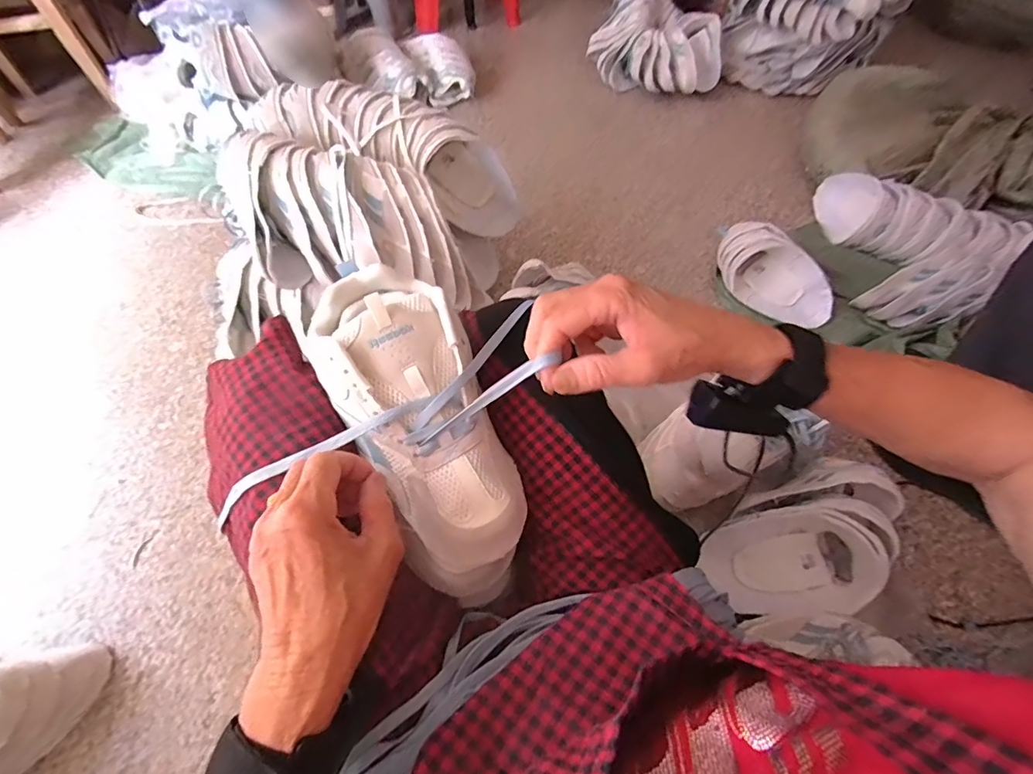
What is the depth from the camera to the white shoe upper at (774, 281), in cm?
99.6
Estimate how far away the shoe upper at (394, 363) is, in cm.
36.5
